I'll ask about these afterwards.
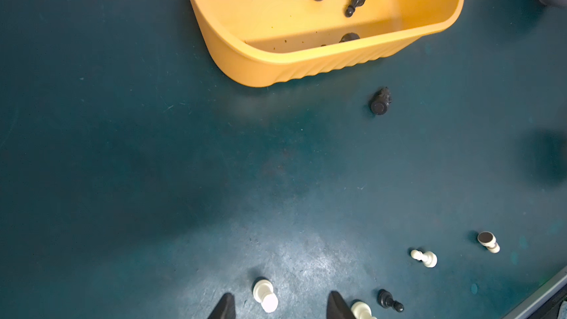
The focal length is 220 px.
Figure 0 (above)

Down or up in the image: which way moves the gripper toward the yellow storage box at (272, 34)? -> Up.
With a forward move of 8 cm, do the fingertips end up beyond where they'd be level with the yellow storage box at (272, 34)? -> No.
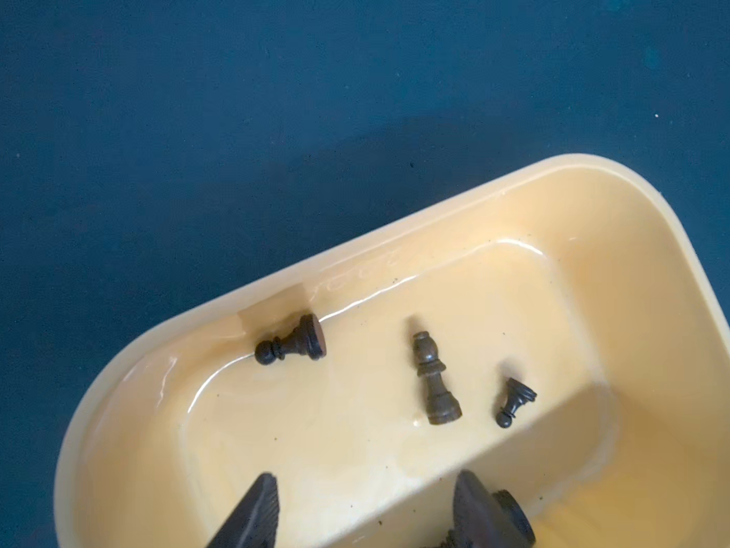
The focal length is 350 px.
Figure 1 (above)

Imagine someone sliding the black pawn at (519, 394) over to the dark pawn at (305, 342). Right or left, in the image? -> Left.
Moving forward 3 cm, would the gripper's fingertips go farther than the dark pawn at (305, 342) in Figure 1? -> No.
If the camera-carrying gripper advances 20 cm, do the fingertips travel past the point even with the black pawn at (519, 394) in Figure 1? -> Yes.
